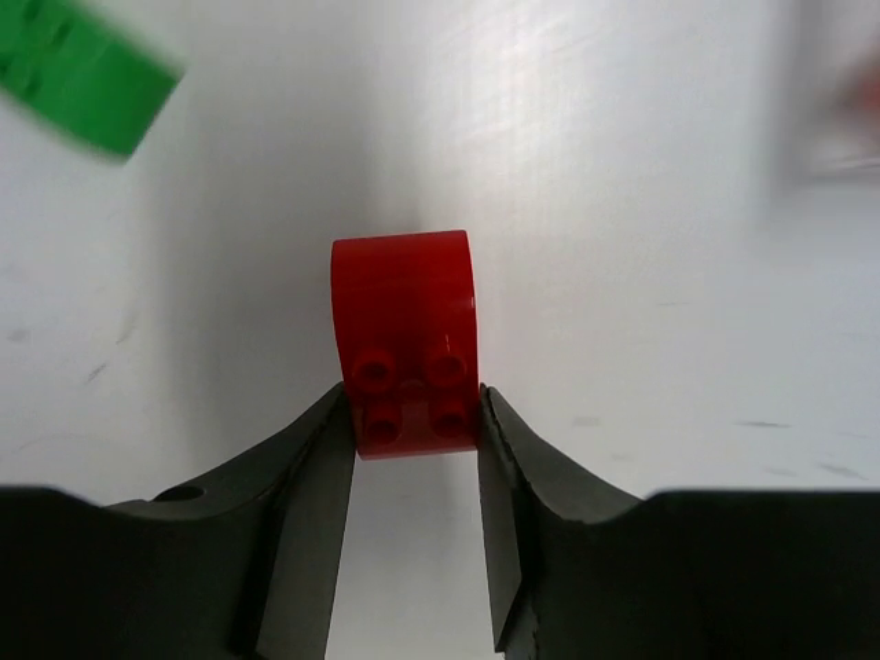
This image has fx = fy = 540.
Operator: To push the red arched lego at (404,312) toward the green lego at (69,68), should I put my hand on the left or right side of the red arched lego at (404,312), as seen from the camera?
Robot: Right.
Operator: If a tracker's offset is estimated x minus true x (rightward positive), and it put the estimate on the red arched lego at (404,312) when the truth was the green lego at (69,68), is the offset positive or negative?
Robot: Positive.
